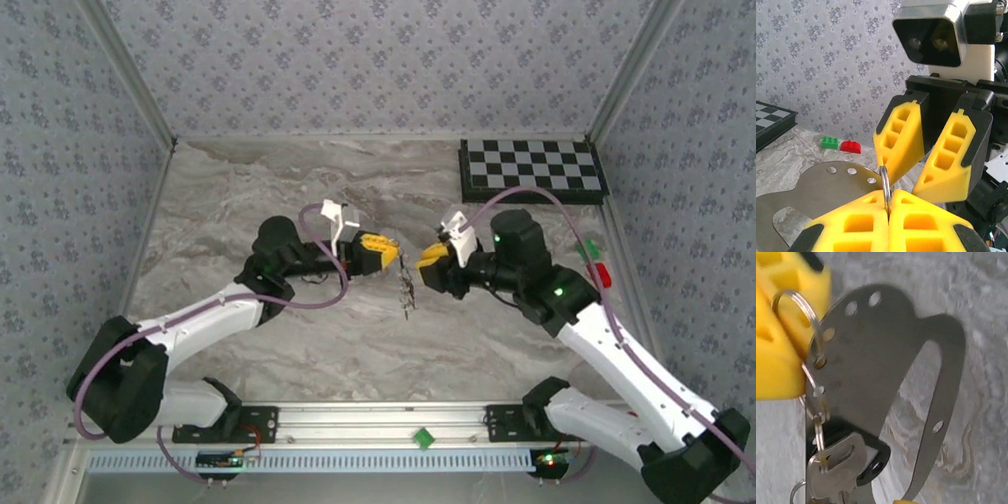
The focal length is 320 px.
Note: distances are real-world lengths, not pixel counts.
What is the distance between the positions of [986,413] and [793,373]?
0.342 meters

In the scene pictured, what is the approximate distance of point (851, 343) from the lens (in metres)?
0.097

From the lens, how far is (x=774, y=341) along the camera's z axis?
0.292ft

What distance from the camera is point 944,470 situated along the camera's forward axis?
35.4cm

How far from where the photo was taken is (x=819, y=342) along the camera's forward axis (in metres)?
0.089

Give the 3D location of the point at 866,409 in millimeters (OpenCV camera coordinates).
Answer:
(-6, 11, 114)

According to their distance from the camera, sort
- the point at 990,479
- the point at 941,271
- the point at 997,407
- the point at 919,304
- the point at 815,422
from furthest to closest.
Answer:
the point at 941,271 → the point at 919,304 → the point at 997,407 → the point at 990,479 → the point at 815,422

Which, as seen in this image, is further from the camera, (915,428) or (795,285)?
(915,428)

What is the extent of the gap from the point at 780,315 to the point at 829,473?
0.186 feet

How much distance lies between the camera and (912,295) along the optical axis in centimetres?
55.3

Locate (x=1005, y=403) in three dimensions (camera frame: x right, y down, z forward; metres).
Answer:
(0.150, 0.031, 0.399)

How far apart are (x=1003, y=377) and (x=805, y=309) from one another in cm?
38.0

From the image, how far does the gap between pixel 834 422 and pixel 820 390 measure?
15 millimetres

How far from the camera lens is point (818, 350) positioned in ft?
0.294

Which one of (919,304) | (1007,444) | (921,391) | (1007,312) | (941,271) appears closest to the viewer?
(1007,444)

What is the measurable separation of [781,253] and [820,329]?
0.134 ft

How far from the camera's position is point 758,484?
0.367 m

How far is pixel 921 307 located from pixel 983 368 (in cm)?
15.4

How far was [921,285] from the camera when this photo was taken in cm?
56.5

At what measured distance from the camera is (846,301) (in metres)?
0.090

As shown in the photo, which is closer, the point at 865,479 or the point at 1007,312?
the point at 865,479

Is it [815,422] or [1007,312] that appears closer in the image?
[815,422]

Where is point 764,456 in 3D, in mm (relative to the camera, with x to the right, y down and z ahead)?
(-150, 100, 390)
